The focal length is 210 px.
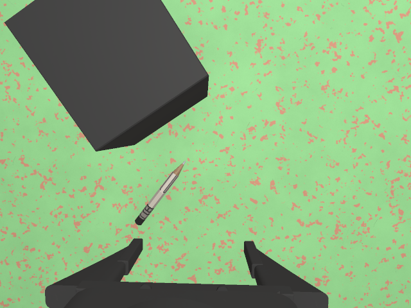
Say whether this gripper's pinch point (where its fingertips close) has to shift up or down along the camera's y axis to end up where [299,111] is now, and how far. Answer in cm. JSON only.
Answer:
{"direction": "up", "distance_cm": 11.1}

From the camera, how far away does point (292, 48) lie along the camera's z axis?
218 millimetres

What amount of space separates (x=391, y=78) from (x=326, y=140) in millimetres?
91

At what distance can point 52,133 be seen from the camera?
225 millimetres

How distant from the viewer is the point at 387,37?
21.7cm

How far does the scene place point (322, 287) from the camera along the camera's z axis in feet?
0.80

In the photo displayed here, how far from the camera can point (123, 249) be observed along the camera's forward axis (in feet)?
0.45

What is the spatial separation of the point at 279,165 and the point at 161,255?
16.5 centimetres

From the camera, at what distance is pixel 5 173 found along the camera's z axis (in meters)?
0.23

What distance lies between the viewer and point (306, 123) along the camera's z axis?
225 mm

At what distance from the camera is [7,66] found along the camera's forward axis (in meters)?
0.22

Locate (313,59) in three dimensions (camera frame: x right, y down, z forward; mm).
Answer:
(111, -97, 219)

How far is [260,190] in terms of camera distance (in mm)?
232

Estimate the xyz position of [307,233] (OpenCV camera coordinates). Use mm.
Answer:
(113, 88, 237)

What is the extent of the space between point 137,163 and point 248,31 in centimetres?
17.9

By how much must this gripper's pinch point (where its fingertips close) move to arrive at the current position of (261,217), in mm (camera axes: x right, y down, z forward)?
(70, 5, 84)

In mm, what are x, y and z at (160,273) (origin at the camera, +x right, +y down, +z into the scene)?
(-51, 136, 241)

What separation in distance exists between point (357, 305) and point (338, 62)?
274 millimetres

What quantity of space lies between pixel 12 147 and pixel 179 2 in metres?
0.23

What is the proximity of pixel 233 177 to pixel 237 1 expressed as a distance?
180 mm

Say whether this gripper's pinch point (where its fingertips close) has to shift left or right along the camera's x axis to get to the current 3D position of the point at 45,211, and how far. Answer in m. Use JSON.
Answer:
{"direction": "left", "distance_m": 0.167}

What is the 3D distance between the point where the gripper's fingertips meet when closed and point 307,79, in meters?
0.20
